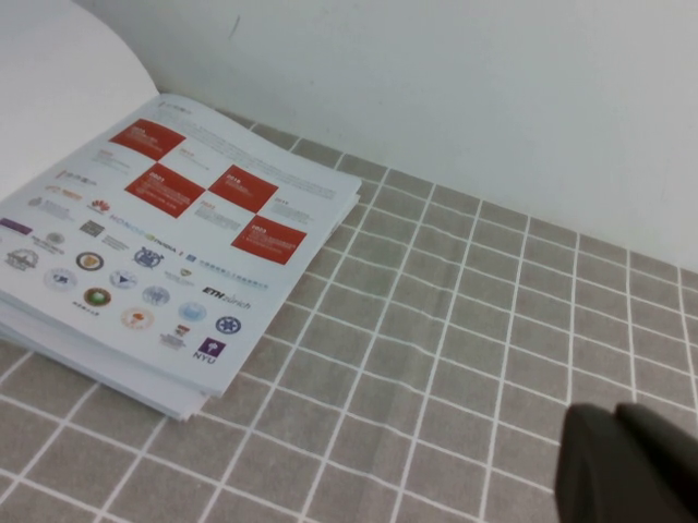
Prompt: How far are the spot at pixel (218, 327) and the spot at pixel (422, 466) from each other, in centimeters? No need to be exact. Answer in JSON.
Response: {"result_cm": 16}

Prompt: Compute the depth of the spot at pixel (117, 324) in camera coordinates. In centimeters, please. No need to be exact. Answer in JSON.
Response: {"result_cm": 41}

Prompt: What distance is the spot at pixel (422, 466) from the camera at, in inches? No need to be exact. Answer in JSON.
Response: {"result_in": 16}

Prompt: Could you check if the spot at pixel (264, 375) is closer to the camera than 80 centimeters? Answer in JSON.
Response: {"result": true}

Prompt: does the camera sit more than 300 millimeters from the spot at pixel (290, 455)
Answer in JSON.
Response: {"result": true}

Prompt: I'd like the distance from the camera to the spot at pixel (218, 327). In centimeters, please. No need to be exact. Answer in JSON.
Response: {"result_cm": 43}

